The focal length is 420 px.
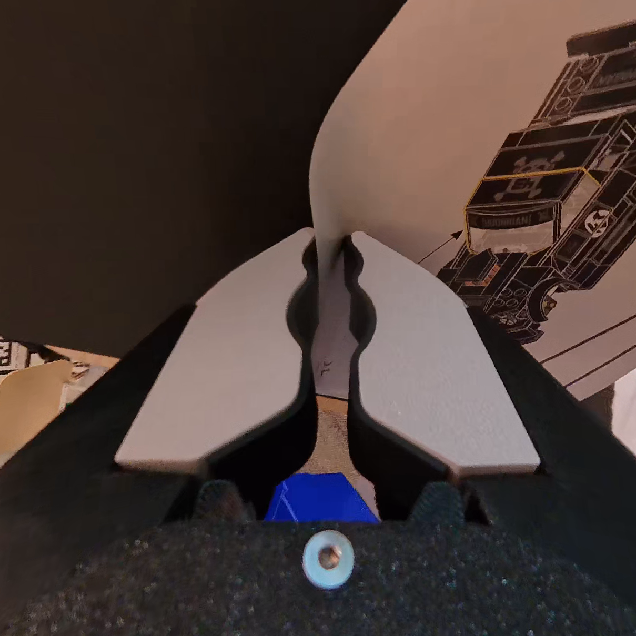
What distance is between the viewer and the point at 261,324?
90mm

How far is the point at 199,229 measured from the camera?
130 mm

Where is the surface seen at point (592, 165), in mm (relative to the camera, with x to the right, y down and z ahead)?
(88, -50, 126)

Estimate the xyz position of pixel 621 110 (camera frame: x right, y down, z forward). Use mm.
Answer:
(93, -64, 118)

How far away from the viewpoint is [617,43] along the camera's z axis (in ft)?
0.355

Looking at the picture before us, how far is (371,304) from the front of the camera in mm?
95

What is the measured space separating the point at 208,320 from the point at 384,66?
7.9 centimetres

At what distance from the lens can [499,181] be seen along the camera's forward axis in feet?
0.415

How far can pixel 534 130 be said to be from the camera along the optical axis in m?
0.120

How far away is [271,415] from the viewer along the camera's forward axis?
72 mm

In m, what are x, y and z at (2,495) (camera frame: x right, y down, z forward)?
(-0.043, 0.023, 0.064)

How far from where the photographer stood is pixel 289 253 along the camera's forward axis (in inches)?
4.37

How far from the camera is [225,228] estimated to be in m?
0.131
